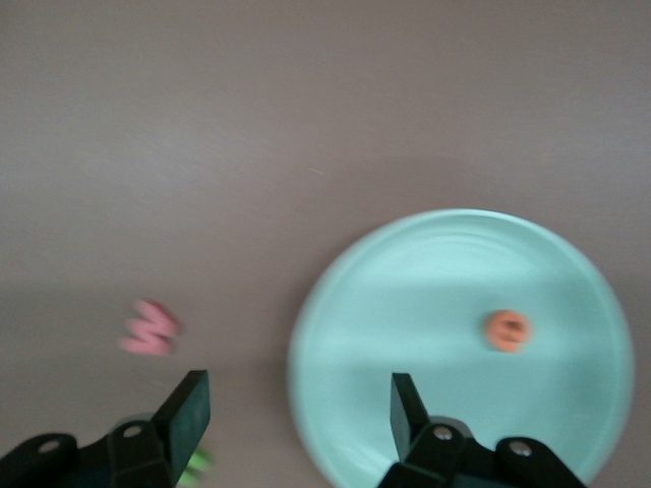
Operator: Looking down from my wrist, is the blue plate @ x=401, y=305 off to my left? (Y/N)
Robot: N
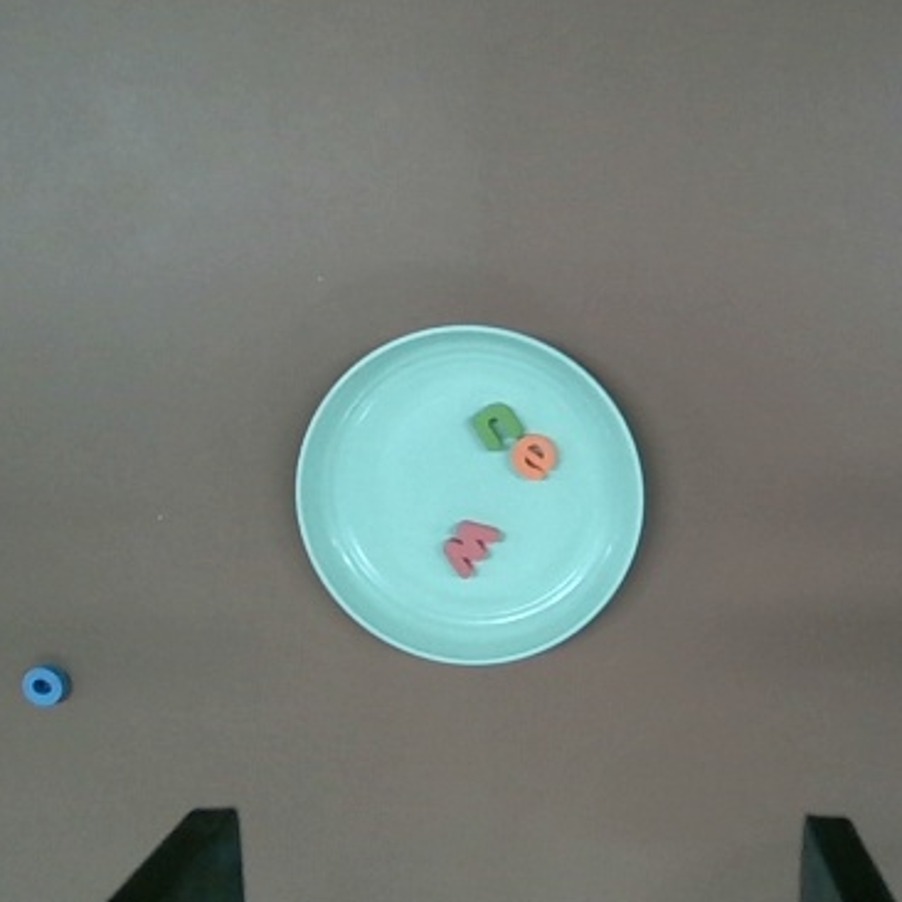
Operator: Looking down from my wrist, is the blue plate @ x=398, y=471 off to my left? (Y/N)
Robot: Y
